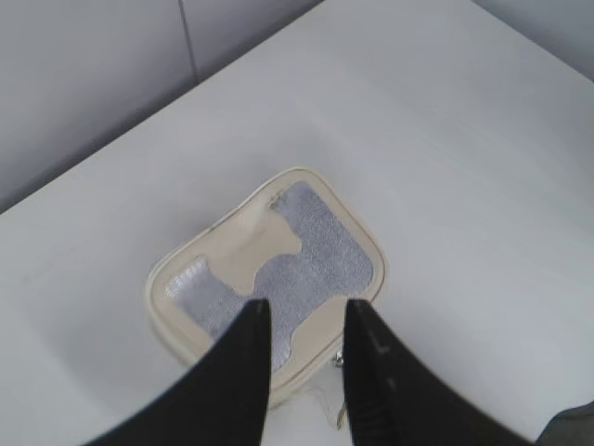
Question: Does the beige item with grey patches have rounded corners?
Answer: Yes, they are rounded.

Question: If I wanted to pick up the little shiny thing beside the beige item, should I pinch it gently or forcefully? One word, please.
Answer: Gently

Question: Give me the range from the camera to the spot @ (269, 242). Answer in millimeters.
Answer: 370

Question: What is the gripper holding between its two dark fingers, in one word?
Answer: Nothing

